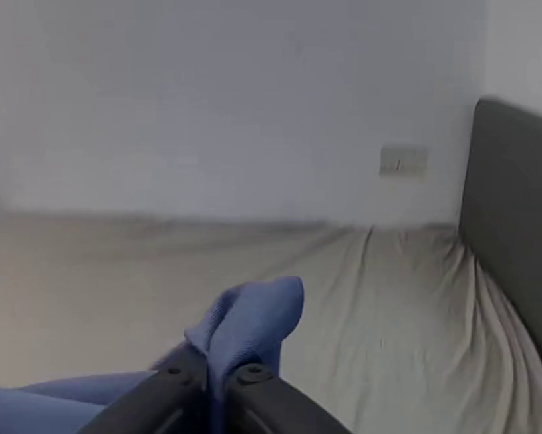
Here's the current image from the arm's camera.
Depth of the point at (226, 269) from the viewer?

~117.7 centimeters

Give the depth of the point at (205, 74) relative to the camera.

~122.9 centimeters

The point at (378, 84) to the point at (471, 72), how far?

~35.1 centimeters

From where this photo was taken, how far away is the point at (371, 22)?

~112.3 centimeters

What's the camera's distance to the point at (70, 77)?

~125.3 centimeters

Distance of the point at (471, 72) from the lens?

~115.5 centimeters

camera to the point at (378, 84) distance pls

~120.6 centimeters

